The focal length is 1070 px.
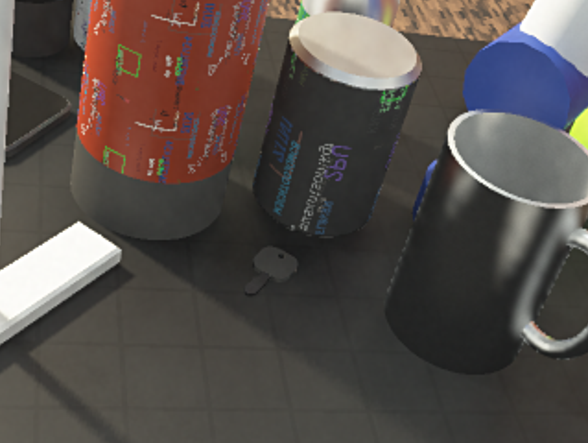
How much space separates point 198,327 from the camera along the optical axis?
543mm

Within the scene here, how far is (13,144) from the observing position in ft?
2.003

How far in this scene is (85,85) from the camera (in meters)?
0.554

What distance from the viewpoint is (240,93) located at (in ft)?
1.810

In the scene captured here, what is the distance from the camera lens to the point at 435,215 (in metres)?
0.524

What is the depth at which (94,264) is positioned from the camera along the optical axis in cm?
54.5

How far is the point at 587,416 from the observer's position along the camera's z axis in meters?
0.556

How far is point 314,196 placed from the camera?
59.6 cm

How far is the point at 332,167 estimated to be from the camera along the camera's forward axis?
583 millimetres
